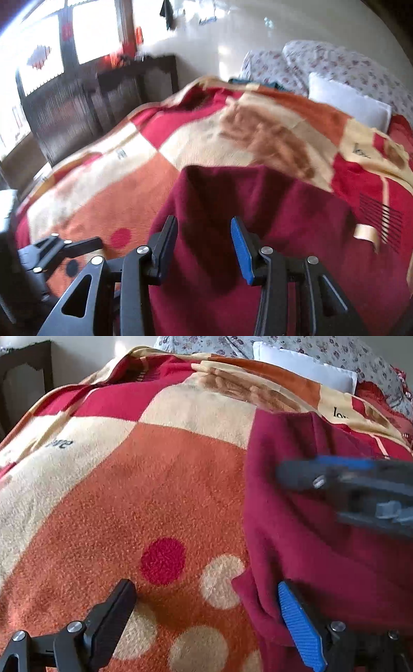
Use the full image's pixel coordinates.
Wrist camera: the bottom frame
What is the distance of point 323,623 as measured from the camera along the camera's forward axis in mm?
69

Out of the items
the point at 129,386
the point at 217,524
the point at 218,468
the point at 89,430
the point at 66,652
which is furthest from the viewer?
the point at 129,386

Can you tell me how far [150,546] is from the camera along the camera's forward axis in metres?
0.134

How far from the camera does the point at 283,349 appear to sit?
0.627 meters

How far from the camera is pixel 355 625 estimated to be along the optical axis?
0.099 meters

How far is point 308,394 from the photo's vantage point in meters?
0.384

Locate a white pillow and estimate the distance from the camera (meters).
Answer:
(306, 367), 0.582 meters

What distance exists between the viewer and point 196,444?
0.625 feet

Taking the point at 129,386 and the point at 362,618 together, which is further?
the point at 129,386

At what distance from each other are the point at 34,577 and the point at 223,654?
126 mm

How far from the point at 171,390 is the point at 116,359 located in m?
0.244

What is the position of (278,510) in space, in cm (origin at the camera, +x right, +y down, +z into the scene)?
(4.6, 0.4, 13.2)

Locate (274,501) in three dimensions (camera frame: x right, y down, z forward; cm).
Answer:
(4.4, -0.2, 13.5)

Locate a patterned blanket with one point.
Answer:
(137, 497)

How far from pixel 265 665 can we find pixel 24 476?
233 mm

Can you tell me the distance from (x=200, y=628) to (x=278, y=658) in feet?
0.159

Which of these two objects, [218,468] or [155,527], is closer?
[155,527]

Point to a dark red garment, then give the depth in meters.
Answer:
(330, 533), 0.130 meters

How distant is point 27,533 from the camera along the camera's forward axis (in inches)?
4.52

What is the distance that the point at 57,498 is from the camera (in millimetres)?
138
